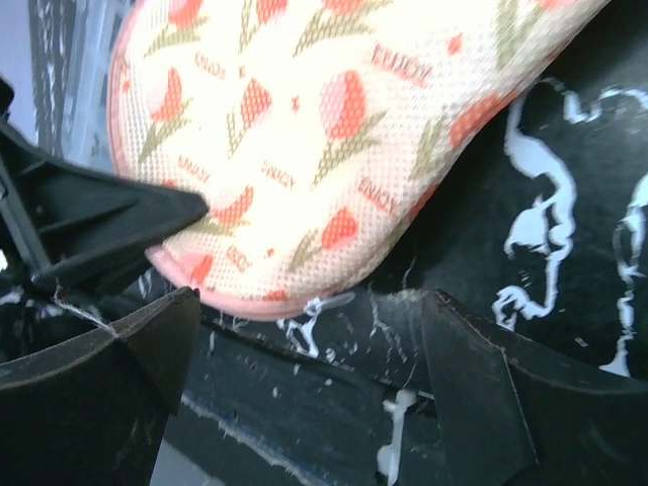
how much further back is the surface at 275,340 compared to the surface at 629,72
5.4 inches
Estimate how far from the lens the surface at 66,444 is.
2.9 inches
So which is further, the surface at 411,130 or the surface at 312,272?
the surface at 312,272
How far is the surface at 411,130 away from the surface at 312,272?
2.6 inches
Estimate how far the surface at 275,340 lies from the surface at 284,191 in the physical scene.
4.5 inches
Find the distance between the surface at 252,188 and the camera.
8.4 inches
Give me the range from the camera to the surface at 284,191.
7.8 inches
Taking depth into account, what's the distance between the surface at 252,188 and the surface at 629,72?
6.1 inches
